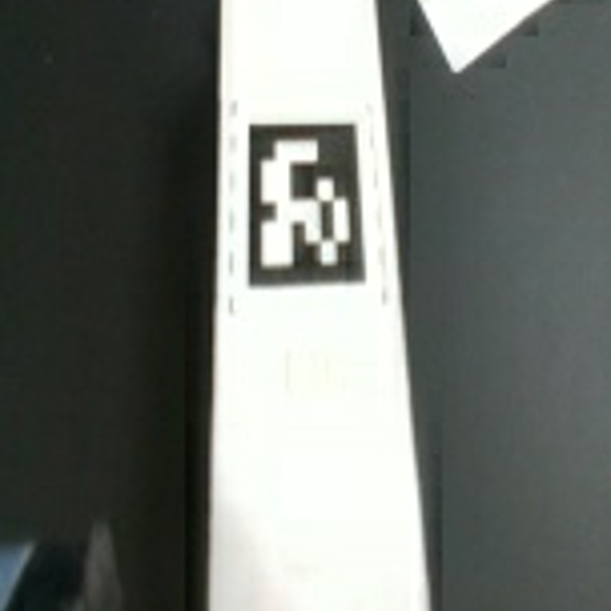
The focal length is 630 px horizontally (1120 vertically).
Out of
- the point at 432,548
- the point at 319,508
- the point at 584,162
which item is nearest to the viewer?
the point at 319,508

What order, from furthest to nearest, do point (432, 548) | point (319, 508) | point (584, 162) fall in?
point (584, 162) → point (432, 548) → point (319, 508)

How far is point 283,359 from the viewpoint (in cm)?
10.2

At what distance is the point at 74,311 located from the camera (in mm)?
139

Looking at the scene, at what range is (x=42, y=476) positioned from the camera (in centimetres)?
12.8

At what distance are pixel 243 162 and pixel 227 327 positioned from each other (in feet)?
0.063

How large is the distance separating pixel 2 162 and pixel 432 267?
10.0 cm

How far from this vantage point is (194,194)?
14.9 centimetres

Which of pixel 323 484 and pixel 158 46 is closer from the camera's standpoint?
pixel 323 484

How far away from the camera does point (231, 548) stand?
93 millimetres

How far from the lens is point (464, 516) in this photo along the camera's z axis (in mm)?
126

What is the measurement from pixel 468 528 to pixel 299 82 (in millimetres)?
59

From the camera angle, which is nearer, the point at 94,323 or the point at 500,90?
the point at 94,323

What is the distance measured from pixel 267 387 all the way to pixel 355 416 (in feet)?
0.046

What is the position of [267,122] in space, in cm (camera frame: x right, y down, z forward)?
(-0.7, -1.9, 11.6)

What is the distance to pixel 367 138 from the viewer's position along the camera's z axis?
4.54 inches

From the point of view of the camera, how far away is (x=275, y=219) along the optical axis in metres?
0.110

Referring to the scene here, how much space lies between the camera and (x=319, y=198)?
111 mm

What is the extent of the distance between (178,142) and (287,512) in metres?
0.076

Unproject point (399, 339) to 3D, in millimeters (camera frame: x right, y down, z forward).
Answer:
(15, 3, 103)

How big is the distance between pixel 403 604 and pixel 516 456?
0.050m

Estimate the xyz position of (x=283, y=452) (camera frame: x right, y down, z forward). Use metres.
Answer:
(-0.003, 0.012, 0.097)

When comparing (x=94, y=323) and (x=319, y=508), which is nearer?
(x=319, y=508)
